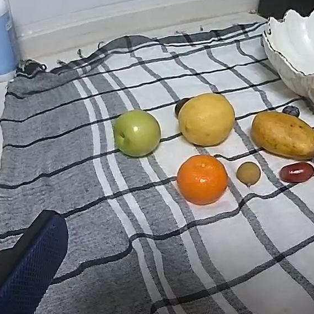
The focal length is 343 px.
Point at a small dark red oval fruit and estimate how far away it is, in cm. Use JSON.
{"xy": [296, 171], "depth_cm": 32.2}
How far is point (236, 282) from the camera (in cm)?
24.1
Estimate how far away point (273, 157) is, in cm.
35.6
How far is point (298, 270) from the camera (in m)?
0.247
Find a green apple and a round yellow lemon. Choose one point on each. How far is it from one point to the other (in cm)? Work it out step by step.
Green apple: at (137, 133), depth ≈ 33.5 cm
Round yellow lemon: at (207, 119), depth ≈ 34.6 cm
Difference across the image ≈ 7.0 cm
Depth difference = 34.6 - 33.5 = 1.1 cm
Total distance = √(difference across the image² + depth difference²) = √(7.0² + 1.1²) = 7.1 cm
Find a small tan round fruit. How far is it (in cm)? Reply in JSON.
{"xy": [248, 173], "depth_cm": 31.9}
